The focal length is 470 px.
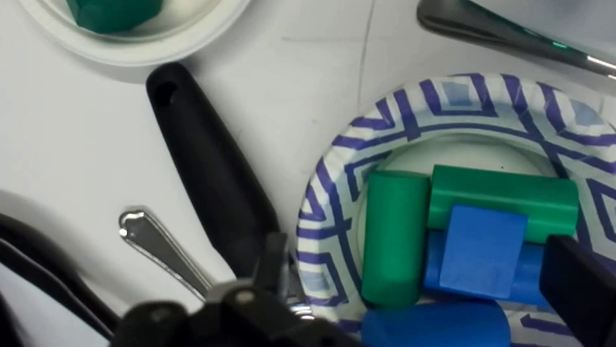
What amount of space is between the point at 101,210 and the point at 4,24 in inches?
4.31

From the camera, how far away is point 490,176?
0.191 metres

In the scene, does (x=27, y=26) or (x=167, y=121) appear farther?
(x=27, y=26)

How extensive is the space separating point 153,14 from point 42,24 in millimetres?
57

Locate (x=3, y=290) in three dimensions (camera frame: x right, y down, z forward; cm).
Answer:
(-17.9, 6.9, 28.2)

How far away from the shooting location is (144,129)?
0.255 meters

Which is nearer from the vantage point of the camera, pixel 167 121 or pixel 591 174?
pixel 591 174

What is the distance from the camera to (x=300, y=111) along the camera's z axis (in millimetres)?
239

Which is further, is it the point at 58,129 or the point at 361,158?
the point at 58,129

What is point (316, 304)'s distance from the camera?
0.203 m

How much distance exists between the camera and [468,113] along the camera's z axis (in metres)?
0.190

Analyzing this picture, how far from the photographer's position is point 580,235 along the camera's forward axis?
19.4cm

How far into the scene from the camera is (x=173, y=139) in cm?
23.0

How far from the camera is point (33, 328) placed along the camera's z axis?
283 millimetres

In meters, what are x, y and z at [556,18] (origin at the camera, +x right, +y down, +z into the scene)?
(0.112, -0.070, 0.213)

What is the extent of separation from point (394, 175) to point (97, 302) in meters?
0.174

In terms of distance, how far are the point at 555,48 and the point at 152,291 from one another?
240 mm

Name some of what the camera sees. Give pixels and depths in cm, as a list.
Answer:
- rounded blue block (433,329): 18.3 cm
- spoon (527,38): 21.4 cm
- white plate (195,38): 23.1 cm
